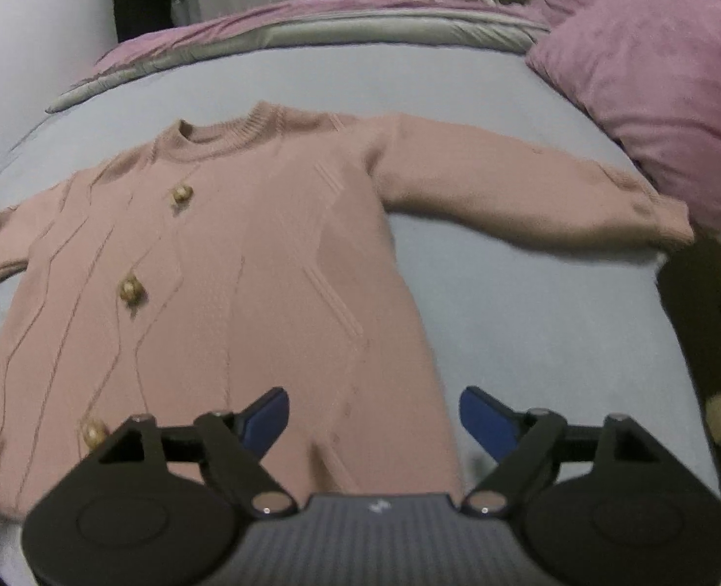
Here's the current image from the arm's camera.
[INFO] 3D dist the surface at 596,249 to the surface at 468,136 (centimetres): 18.3
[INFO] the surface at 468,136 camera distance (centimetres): 36.2
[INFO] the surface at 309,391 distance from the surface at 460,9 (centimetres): 97.9
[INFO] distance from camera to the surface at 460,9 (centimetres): 70.4
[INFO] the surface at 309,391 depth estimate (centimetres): 20.9
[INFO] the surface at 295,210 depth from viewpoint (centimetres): 30.7
